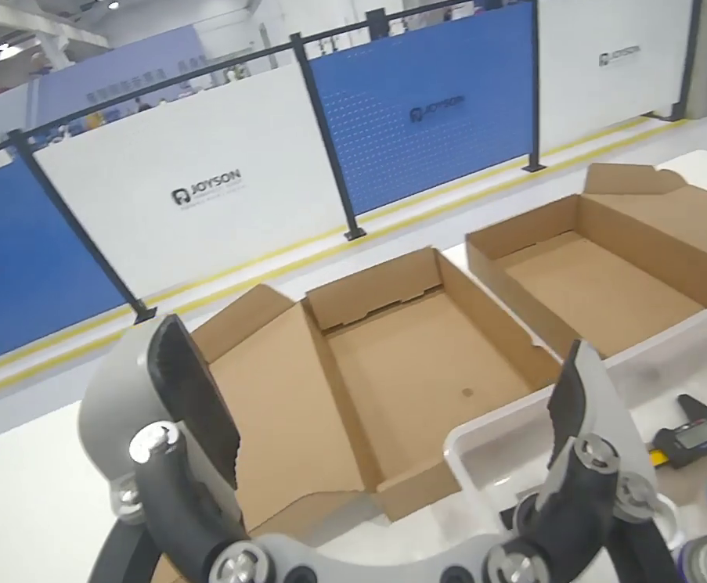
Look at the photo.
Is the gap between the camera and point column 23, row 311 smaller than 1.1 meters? no
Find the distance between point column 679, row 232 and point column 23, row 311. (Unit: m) It comes to 3.1 meters.
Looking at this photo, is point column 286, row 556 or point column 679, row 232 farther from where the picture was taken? Point column 679, row 232.
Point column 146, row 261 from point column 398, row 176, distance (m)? The distance is about 1.7 meters.
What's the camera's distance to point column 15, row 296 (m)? It's about 2.3 meters away.
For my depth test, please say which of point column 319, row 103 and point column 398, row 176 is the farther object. Farther: point column 398, row 176
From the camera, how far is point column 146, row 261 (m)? It's about 2.4 meters away.
